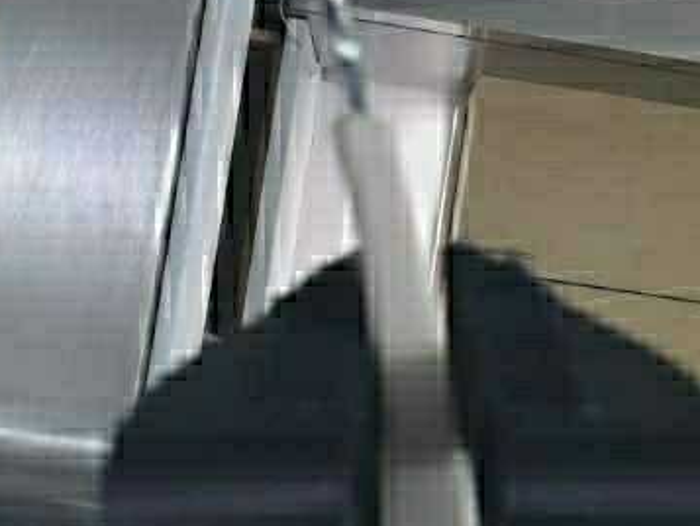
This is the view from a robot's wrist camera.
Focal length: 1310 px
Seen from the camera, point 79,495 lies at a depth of 71.3 centimeters.
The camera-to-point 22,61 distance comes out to 75.5 centimeters.
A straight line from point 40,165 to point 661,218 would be 152.6 centimeters long.
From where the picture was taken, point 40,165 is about 75.5 centimeters away.
